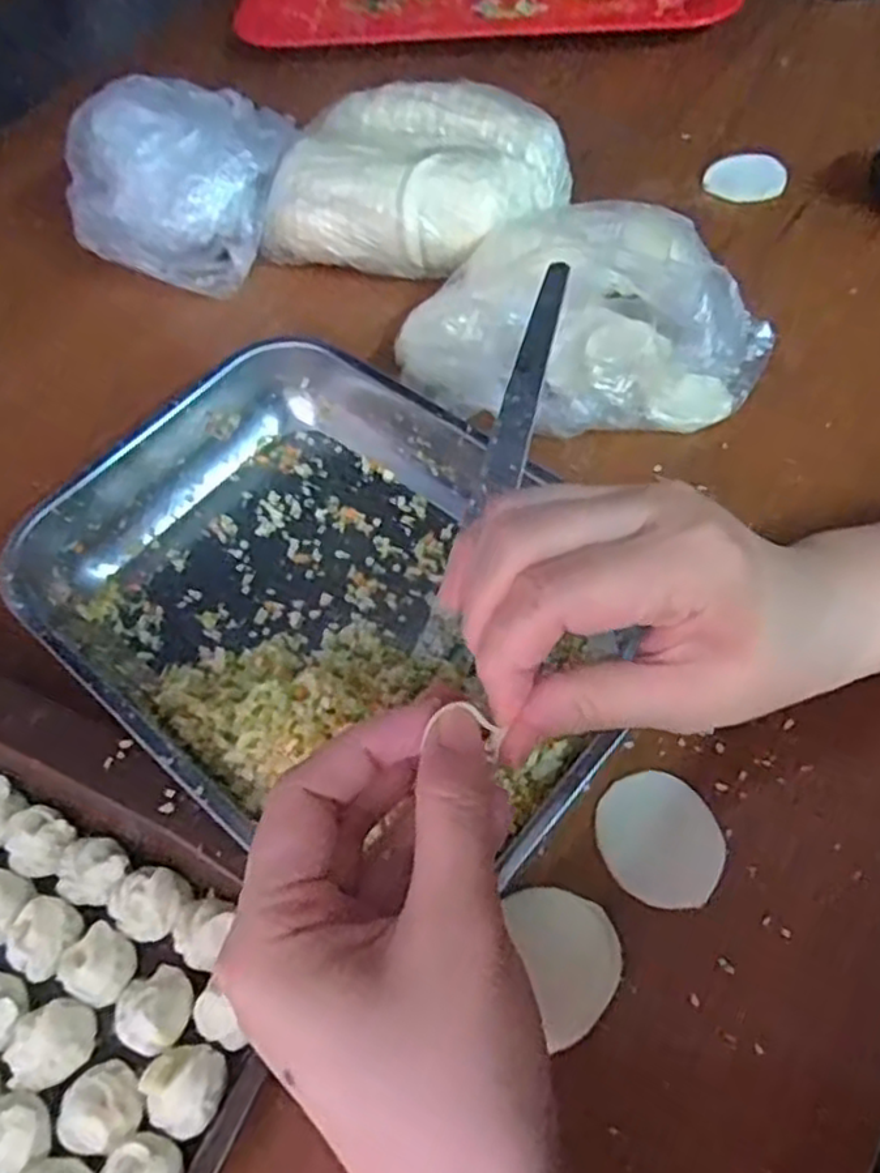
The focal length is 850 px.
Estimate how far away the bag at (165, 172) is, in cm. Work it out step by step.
Opposite edges: (65, 141), (265, 207)
True size ≈ 12.3 cm
Size in pixels = √((265 − 65)² + (207 − 141)²) = 211 px
Distance from the camera = focal length × true size / size in pixels = 850 × 12.3 / 211 = 49.5 cm
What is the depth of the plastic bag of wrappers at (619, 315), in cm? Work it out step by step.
Opposite edges: (393, 349), (773, 334)
True size ≈ 18.7 cm
Size in pixels = √((773 − 393)² + (349 − 334)²) = 380 px
Distance from the camera = focal length × true size / size in pixels = 850 × 18.7 / 380 = 41.8 cm
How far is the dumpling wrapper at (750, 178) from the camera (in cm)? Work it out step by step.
Opposite edges: (701, 179), (787, 178)
True size ≈ 5.2 cm
Size in pixels = √((787 − 701)² + (179 − 178)²) = 86 px
Distance from the camera = focal length × true size / size in pixels = 850 × 5.2 / 86 = 51.4 cm
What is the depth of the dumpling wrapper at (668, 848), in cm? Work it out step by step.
Opposite edges: (658, 771), (658, 909)
True size ≈ 5.0 cm
Size in pixels = 909 − 771 = 138 px
Distance from the camera = focal length × true size / size in pixels = 850 × 5.0 / 138 = 30.8 cm
